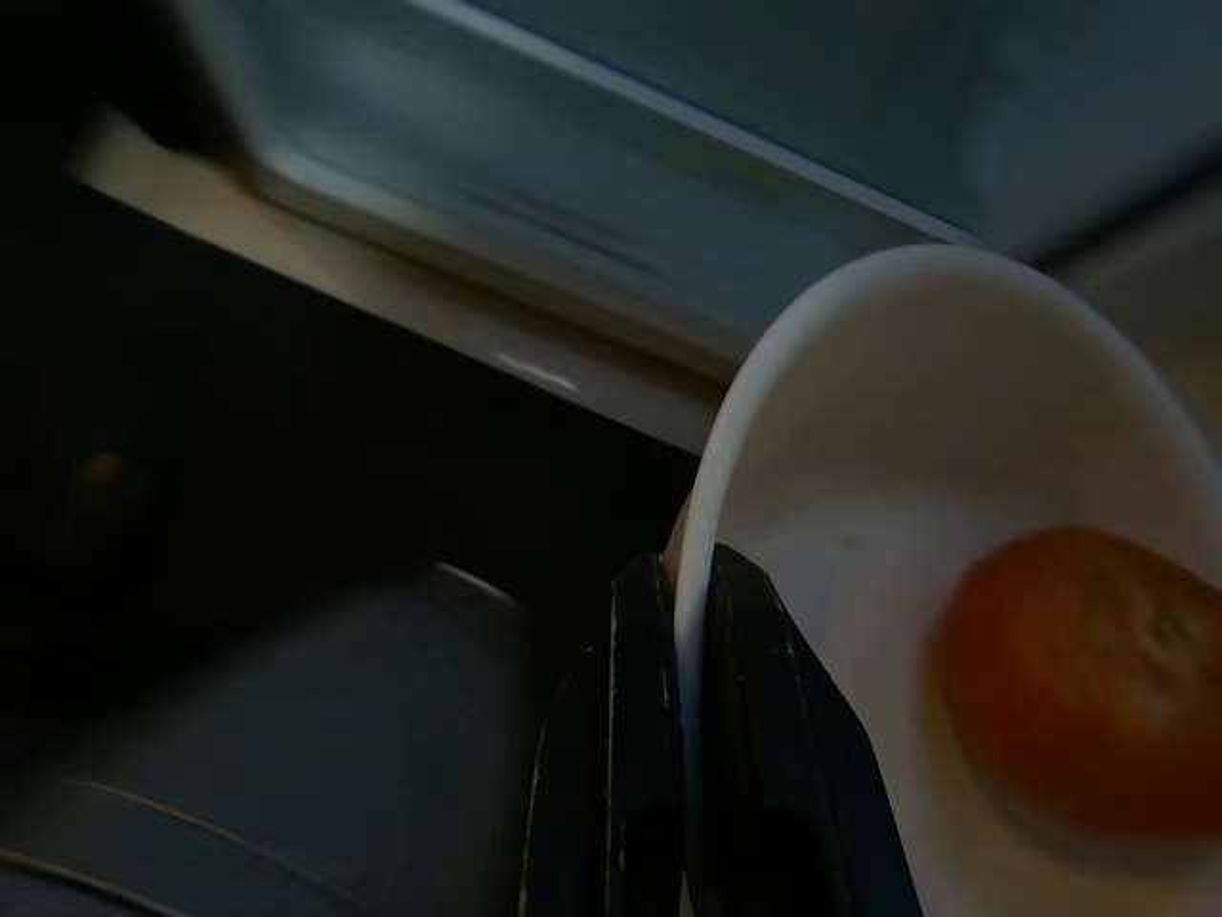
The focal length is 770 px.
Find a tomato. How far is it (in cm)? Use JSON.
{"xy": [1079, 640], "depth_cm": 14.0}
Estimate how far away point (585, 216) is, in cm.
55.0
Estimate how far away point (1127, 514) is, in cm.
15.3
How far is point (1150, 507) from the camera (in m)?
0.15
